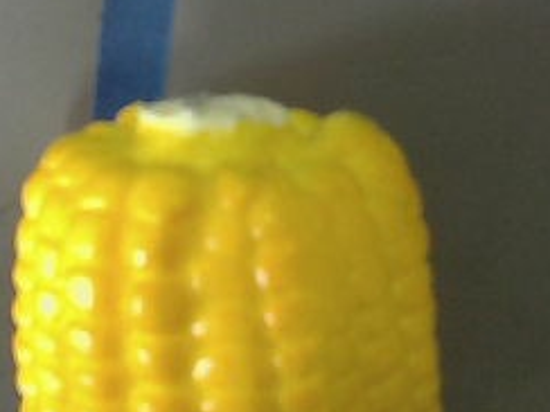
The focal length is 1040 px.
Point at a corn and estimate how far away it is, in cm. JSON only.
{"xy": [224, 347], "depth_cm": 11.0}
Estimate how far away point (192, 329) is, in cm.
11.0
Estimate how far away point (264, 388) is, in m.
0.110
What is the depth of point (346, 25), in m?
0.147
